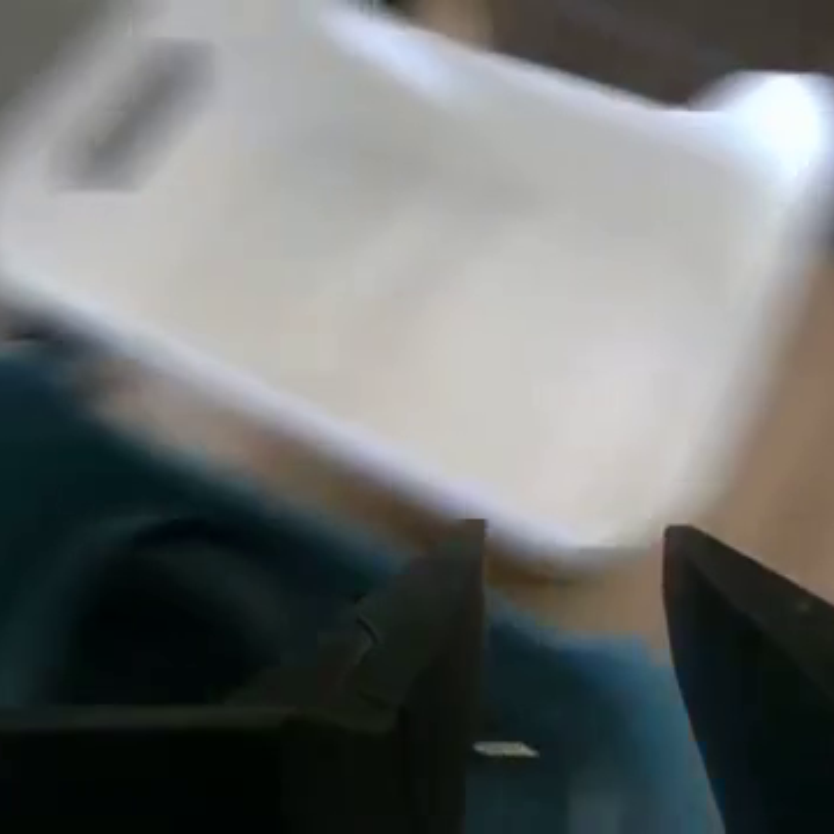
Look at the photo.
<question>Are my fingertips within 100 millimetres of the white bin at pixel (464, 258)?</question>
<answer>no</answer>
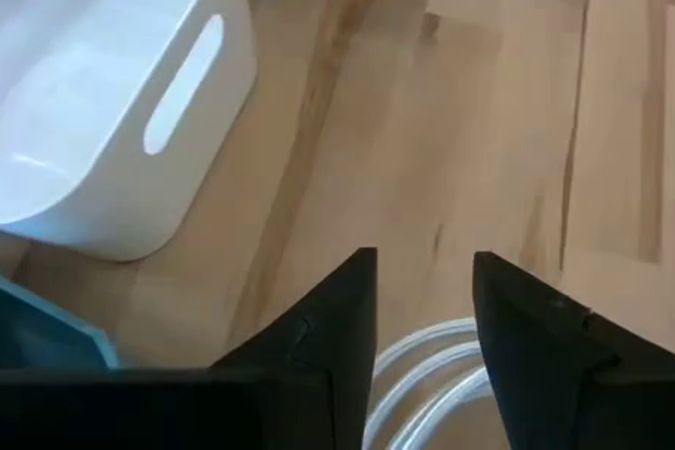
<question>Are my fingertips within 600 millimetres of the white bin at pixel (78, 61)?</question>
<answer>yes</answer>
